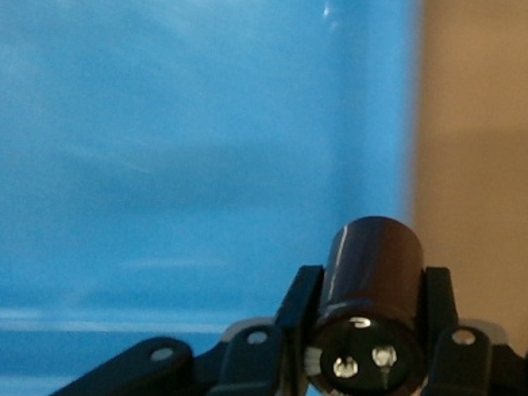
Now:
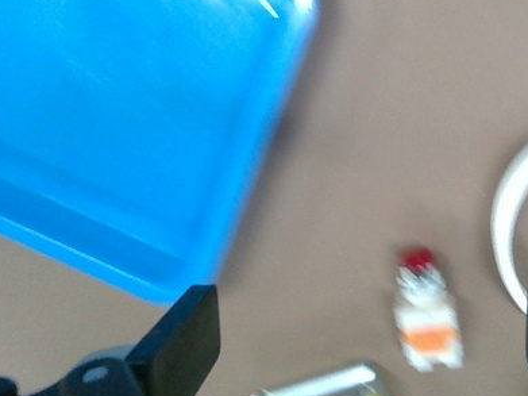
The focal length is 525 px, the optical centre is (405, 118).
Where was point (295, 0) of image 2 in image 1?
out of view
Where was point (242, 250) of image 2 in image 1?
hidden
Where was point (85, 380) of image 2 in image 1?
on the gripper
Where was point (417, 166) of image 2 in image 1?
out of view
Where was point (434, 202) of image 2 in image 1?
out of view
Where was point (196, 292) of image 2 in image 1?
on the gripper
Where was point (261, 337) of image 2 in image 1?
hidden
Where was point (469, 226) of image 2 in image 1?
out of view
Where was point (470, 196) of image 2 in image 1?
out of view
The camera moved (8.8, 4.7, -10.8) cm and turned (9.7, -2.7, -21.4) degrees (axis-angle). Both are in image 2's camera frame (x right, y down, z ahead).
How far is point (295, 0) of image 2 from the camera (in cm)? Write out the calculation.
In image 1: out of view, so can't triangulate
Depth: about 33.3 cm
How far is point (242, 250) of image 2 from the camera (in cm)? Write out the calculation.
In image 1: hidden, so can't triangulate
Depth: about 38.9 cm
